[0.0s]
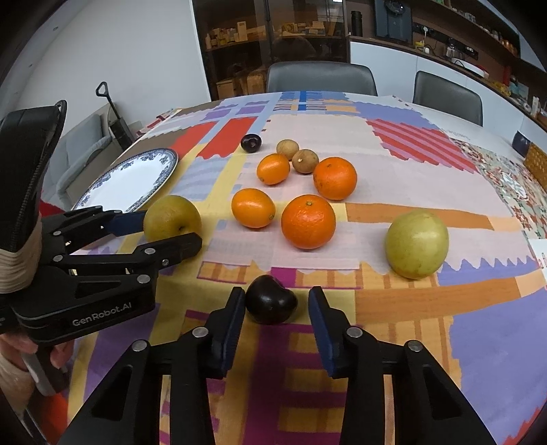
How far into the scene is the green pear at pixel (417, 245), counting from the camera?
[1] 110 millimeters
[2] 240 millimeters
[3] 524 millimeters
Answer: [1] 110 millimeters
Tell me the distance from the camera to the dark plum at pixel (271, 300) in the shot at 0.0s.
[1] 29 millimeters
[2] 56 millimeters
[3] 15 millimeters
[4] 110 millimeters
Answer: [4] 110 millimeters
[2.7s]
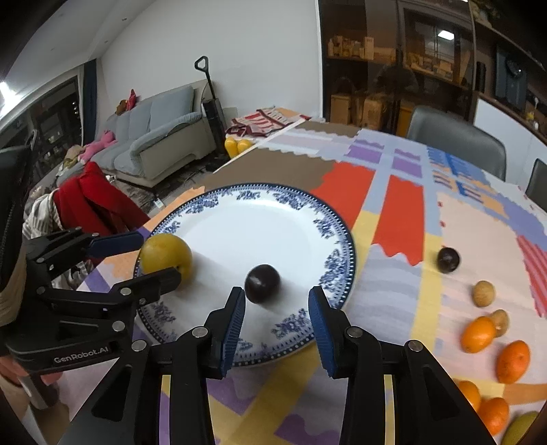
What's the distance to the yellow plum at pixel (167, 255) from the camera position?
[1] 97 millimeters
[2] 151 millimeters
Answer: [2] 151 millimeters
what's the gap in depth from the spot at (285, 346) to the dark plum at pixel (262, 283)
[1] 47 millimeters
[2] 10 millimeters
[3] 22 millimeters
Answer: [3] 22 millimeters
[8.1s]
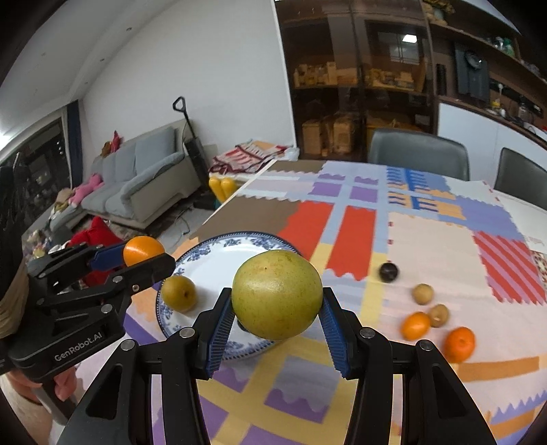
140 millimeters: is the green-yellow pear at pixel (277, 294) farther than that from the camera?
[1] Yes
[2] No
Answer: [2] No
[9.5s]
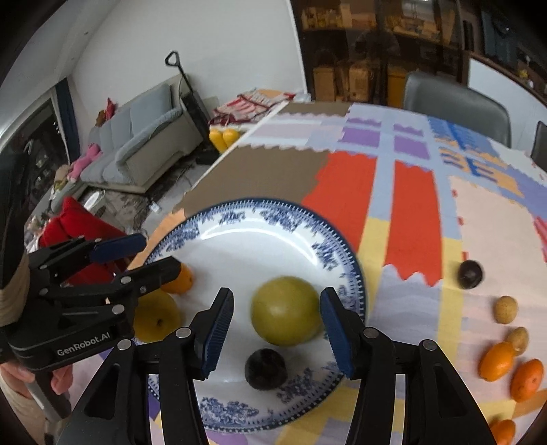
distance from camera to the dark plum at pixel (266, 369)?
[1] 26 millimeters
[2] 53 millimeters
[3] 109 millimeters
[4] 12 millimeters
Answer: [3] 109 millimeters
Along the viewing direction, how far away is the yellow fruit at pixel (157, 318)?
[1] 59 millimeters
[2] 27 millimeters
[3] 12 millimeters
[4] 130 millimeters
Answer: [4] 130 millimeters
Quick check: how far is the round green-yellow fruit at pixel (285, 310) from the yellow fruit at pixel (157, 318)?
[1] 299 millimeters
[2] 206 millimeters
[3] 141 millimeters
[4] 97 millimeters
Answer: [4] 97 millimeters
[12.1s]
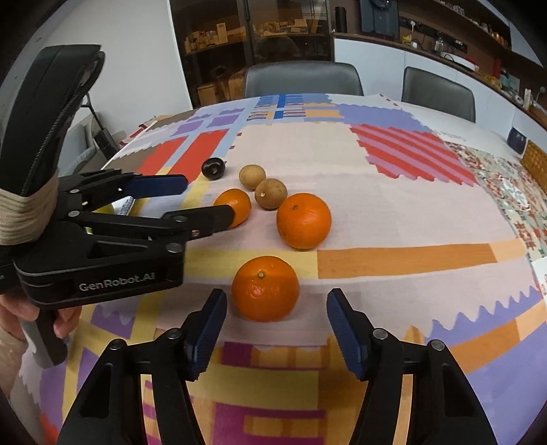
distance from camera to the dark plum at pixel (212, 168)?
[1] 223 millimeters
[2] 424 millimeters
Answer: [1] 223 millimeters
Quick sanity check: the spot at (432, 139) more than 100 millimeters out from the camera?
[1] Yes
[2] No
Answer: [1] Yes
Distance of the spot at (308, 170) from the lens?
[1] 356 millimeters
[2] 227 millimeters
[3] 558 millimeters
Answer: [2] 227 millimeters
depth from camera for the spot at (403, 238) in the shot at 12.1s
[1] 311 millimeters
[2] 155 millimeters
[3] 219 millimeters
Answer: [2] 155 millimeters
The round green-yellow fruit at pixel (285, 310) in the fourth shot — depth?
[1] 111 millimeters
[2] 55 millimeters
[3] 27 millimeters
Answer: [1] 111 millimeters
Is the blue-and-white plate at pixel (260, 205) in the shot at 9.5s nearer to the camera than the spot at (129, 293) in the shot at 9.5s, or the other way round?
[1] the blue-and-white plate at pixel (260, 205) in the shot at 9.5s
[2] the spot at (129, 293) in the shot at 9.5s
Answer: [2] the spot at (129, 293) in the shot at 9.5s
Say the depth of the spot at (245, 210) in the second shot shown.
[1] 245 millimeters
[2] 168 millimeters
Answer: [1] 245 millimeters
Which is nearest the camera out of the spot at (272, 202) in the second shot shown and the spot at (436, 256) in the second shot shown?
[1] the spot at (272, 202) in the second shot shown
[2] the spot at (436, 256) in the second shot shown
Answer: [2] the spot at (436, 256) in the second shot shown
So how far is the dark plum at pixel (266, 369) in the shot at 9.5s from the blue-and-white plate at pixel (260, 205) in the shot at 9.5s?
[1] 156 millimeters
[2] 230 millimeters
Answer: [1] 156 millimeters
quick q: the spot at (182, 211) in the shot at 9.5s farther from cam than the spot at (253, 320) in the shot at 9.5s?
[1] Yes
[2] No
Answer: [1] Yes
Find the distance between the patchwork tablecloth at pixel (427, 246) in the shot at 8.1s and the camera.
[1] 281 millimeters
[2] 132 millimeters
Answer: [1] 281 millimeters
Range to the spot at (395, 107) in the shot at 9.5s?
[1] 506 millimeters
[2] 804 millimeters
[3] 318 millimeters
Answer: [2] 804 millimeters
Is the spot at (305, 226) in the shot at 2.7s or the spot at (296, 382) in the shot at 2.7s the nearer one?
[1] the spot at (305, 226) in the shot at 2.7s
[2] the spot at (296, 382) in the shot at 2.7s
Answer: [2] the spot at (296, 382) in the shot at 2.7s
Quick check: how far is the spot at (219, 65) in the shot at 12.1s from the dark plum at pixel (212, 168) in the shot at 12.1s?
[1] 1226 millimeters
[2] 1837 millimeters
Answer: [1] 1226 millimeters
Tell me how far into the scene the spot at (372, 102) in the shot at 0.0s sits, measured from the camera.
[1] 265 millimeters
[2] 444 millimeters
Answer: [2] 444 millimeters
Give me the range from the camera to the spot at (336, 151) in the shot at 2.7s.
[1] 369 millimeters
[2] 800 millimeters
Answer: [1] 369 millimeters
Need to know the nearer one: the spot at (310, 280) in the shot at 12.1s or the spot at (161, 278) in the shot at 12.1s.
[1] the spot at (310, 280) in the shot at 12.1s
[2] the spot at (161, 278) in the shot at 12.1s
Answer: [2] the spot at (161, 278) in the shot at 12.1s
